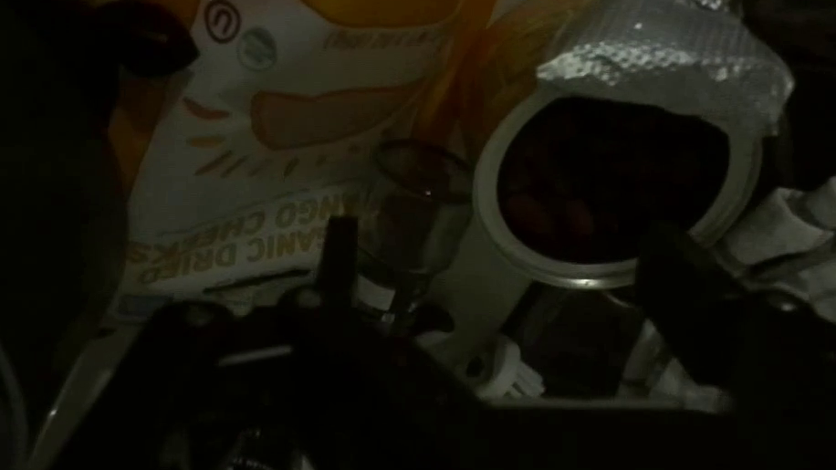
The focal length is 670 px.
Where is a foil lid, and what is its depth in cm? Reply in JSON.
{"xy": [658, 49], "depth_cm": 18.0}
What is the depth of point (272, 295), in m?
0.28
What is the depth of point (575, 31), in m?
0.19
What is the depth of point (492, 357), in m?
0.31
